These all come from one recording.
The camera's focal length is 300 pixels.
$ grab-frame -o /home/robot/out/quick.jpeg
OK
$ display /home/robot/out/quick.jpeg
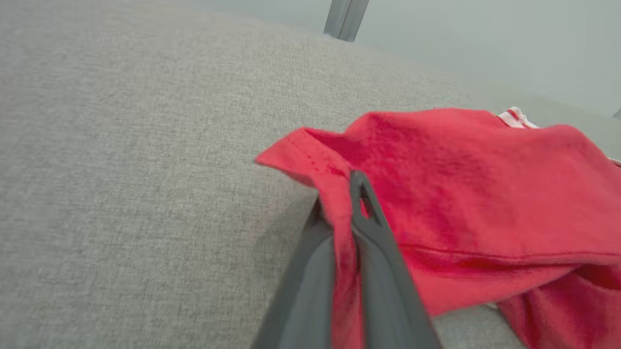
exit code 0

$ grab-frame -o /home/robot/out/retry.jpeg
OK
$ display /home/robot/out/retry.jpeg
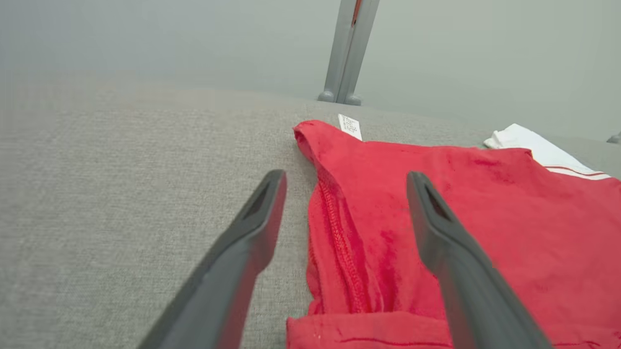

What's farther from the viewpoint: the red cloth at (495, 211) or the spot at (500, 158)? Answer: the spot at (500, 158)
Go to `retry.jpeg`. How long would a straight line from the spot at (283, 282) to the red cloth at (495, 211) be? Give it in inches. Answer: 7.7 inches
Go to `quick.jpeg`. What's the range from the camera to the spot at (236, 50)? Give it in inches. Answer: 10.2 inches
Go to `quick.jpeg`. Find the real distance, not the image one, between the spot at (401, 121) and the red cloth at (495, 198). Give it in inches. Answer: 2.1 inches
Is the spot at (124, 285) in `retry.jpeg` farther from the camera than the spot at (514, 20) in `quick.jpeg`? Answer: nope
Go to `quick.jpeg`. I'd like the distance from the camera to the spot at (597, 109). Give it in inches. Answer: 34.7 inches
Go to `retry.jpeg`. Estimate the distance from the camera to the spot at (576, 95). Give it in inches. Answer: 31.3 inches
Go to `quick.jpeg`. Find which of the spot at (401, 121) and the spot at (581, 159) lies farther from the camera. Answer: the spot at (581, 159)
